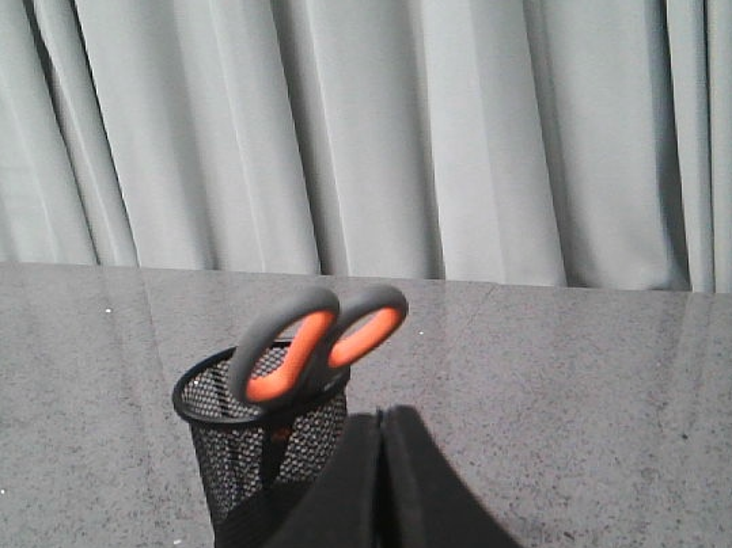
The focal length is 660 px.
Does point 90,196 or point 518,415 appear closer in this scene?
point 518,415

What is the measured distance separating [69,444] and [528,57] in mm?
510

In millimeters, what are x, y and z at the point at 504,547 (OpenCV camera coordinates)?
(15, 29, 71)

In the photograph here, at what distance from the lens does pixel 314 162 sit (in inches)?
30.17

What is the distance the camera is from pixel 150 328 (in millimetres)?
682

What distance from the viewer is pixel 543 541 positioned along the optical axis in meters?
0.340

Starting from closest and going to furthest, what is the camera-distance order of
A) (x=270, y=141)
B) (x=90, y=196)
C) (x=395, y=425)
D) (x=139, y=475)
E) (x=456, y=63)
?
(x=395, y=425), (x=139, y=475), (x=456, y=63), (x=270, y=141), (x=90, y=196)

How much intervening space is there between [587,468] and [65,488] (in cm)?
32.6

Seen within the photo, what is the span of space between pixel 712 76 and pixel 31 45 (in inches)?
30.37

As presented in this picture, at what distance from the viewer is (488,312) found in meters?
0.625

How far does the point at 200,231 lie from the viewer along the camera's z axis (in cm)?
85.8

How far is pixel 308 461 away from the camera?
316mm

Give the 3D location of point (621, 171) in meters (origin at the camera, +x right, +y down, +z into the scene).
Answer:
(0.248, -0.099, 0.642)

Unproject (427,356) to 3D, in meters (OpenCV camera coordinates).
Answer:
(0.051, 0.069, 0.556)

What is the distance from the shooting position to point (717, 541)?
1.071ft

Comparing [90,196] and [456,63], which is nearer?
[456,63]

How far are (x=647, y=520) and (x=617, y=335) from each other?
0.227 m

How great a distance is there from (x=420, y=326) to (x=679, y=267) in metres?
0.268

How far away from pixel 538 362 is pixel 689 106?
270 millimetres

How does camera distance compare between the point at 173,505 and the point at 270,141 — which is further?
the point at 270,141

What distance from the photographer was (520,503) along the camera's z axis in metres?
0.369

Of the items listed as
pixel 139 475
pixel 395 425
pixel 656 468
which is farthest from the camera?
pixel 139 475

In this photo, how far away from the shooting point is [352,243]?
75.6cm
